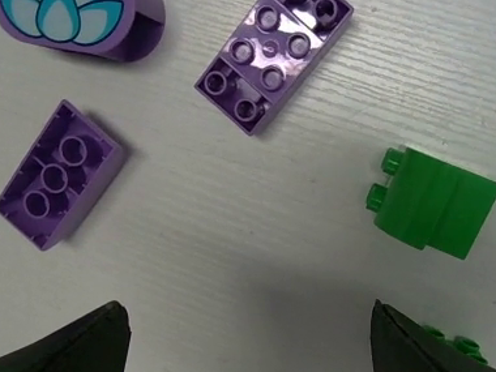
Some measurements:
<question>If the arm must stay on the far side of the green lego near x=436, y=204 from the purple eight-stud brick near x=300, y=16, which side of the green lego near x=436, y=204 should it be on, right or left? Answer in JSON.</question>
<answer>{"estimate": "right"}</answer>
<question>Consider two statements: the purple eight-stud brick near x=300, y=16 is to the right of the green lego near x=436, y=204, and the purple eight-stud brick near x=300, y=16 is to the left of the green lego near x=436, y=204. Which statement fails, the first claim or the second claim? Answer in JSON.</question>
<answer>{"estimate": "the first claim"}</answer>
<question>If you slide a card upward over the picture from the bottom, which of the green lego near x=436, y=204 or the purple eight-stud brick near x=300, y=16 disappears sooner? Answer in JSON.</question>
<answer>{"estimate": "the green lego"}</answer>
